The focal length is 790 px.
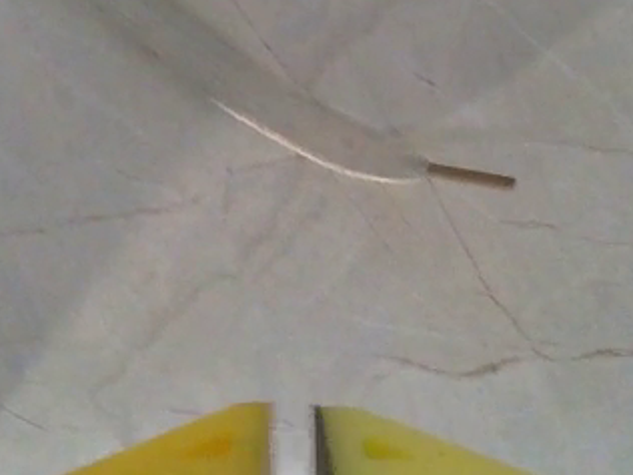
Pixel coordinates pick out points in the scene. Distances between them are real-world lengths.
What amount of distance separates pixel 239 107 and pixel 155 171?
0.03 m

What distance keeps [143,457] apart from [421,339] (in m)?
0.10

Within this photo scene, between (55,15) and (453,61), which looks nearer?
(453,61)

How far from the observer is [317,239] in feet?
0.57

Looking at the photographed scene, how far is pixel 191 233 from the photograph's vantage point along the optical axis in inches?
7.15

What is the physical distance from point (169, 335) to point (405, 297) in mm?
57

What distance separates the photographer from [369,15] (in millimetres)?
161

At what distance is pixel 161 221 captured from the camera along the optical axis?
0.600 feet

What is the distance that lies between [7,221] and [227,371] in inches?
2.65

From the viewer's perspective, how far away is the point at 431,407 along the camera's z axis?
0.17m

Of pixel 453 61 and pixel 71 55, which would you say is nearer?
pixel 453 61

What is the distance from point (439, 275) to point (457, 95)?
0.04 meters

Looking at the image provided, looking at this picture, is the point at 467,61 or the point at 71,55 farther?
the point at 71,55

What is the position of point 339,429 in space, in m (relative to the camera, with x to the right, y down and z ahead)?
(0.002, 0.020, 0.085)

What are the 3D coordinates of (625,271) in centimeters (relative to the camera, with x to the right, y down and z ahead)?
(6.0, 0.6, 15.8)

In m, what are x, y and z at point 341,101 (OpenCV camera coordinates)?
(0.005, -0.029, 0.166)

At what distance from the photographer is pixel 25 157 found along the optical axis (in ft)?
0.62

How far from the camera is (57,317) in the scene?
0.20 meters

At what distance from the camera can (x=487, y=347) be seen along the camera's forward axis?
16.8 cm

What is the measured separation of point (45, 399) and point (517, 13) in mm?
146

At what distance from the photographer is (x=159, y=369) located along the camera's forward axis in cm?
19.0
